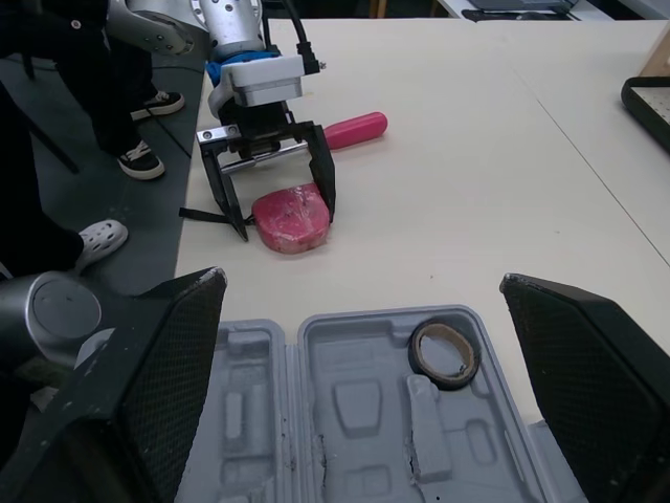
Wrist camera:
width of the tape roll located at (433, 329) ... 43 mm
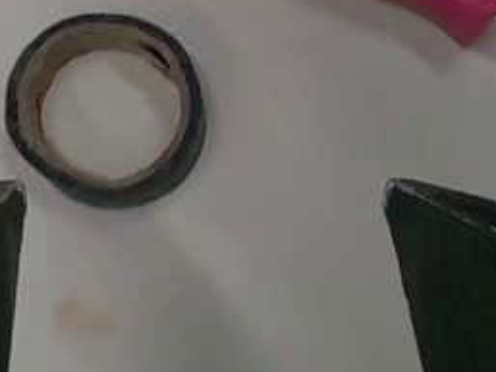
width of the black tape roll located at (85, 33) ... 43 mm
